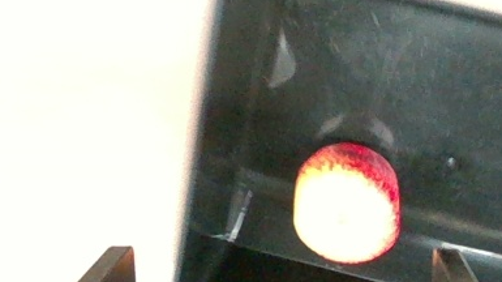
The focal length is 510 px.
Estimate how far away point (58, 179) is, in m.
0.41
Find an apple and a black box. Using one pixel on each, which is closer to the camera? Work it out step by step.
Apple: at (346, 203), depth ≈ 30.7 cm
Black box: at (441, 72), depth ≈ 34.4 cm
Comparison: 30.7 < 34.4
Closer: apple
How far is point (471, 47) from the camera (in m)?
0.34
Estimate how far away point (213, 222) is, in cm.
35.6
